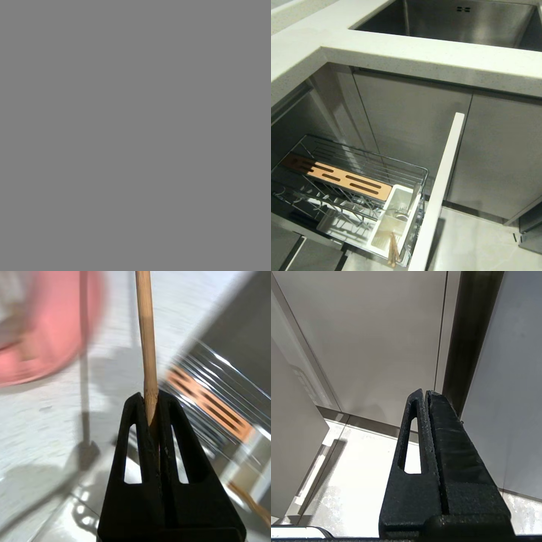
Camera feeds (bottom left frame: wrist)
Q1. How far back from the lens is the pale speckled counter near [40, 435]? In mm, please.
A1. It's roughly 262 millimetres from the lens.

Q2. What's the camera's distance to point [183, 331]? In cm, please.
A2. Looks like 29.1 centimetres.

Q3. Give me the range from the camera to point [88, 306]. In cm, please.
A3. Point [88, 306] sits about 29.4 centimetres away.

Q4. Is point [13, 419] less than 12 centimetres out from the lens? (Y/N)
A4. N

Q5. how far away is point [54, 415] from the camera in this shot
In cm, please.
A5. 26.7 centimetres from the camera.

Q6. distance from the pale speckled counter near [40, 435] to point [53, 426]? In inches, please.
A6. About 0.6 inches.

